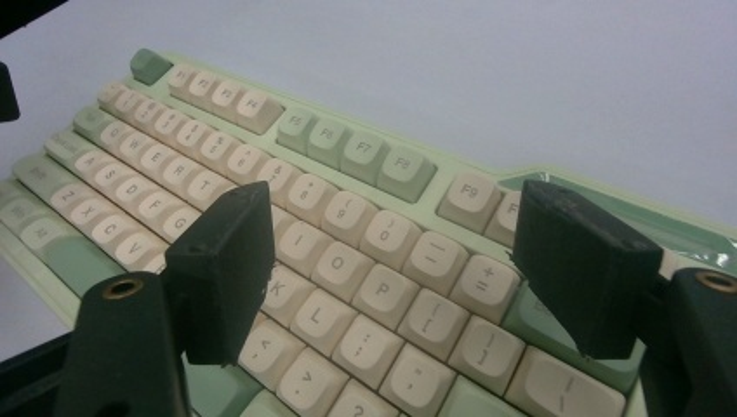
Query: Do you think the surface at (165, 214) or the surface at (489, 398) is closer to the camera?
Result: the surface at (489, 398)
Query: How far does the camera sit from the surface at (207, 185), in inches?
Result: 6.6 inches
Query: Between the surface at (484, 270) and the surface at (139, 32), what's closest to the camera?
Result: the surface at (484, 270)
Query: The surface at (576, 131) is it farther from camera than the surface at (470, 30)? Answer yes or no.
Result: no
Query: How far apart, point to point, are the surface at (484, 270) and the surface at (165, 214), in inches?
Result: 5.2 inches
